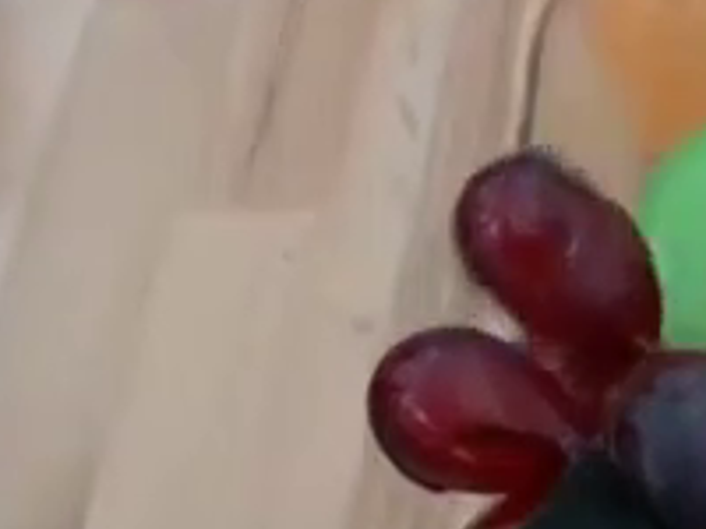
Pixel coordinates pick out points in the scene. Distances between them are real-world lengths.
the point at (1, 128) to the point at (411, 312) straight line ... 5.7 in.
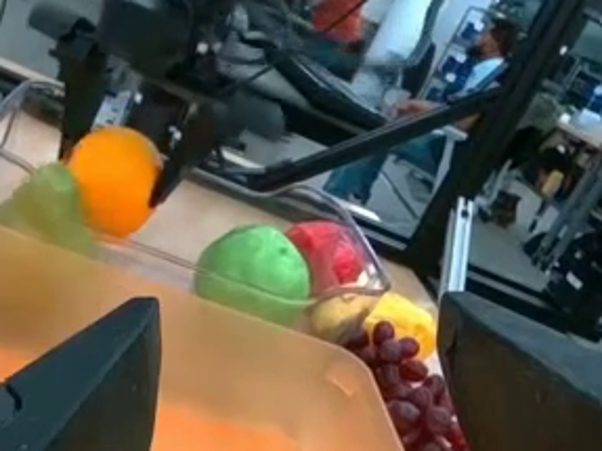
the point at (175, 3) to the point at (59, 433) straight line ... 13.5 in.
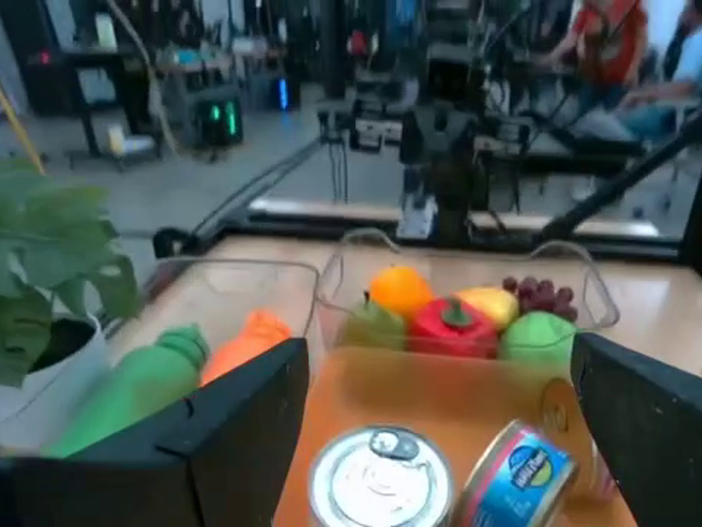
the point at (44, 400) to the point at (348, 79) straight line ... 39.4 in.
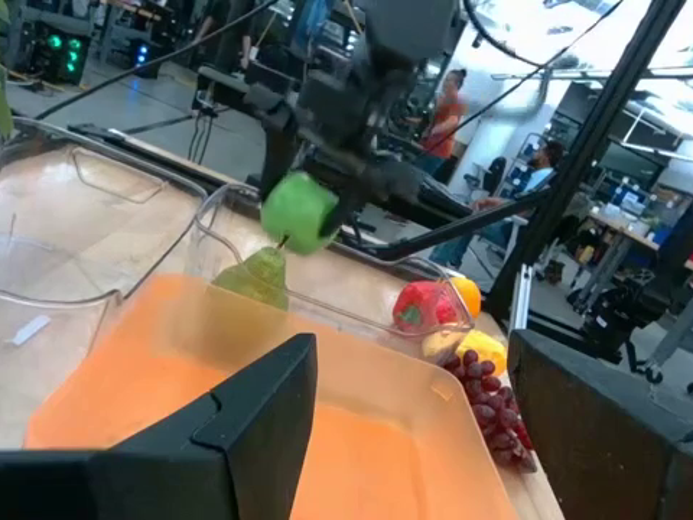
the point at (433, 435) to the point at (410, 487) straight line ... 2.2 in.
